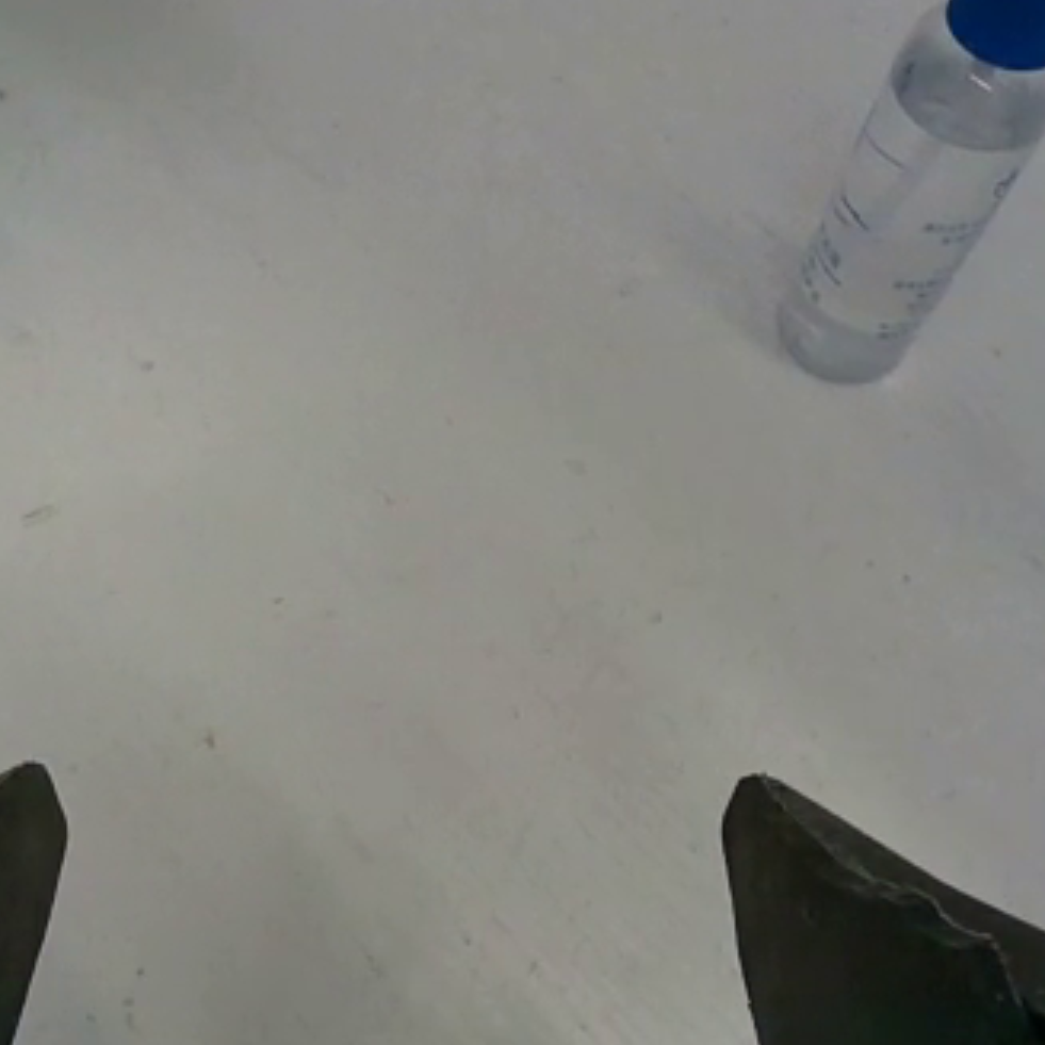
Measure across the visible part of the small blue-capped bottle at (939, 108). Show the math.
True span ≈ 3.0 cm
Edges: (890, 81), (1027, 157)
Span in pixels = √((1027 - 890)² + (157 - 81)²) = 157 px
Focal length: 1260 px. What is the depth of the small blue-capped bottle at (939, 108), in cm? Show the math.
Distance from the camera = focal length × true span / span in pixels = 1260 × 3.0 / 157 = 24.1 cm
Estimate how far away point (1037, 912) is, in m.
0.255
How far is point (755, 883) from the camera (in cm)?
14.1
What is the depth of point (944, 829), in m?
0.261
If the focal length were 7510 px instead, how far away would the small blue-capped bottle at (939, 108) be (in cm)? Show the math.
Distance from the camera = focal length × true span / span in pixels = 7510 × 3.0 / 157 = 143.5 cm
